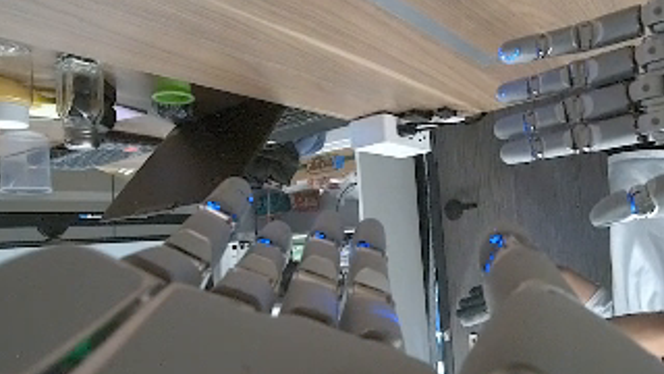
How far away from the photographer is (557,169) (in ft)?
4.97

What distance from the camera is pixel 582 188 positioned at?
4.775 feet

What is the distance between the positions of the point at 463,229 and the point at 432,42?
140.7 centimetres

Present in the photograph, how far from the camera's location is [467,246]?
1.76 m

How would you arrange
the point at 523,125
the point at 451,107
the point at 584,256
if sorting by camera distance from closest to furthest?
the point at 523,125
the point at 451,107
the point at 584,256

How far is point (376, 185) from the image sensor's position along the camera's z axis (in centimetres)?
176.0

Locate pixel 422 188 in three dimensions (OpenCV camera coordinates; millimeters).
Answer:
(388, 6, 1887)

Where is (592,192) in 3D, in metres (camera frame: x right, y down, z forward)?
(0.879, 0.016, 1.433)

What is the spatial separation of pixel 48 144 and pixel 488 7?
0.80 metres

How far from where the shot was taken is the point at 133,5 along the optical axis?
37.9 centimetres

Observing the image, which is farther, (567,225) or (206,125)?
(567,225)

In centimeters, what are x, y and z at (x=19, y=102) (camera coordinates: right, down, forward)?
(-32.2, -8.0, 54.2)

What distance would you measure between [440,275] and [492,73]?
138.7 centimetres

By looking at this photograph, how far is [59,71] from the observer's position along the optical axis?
0.57m

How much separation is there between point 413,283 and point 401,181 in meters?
0.40

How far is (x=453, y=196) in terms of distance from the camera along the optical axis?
1799 millimetres

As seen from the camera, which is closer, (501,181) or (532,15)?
(532,15)

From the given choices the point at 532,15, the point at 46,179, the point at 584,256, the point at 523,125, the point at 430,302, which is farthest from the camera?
the point at 430,302

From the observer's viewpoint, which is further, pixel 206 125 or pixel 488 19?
pixel 206 125

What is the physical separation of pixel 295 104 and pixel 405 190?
1290 millimetres

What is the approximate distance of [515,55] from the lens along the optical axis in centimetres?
30.1

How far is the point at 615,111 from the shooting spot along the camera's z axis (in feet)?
0.91

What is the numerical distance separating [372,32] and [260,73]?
149 millimetres
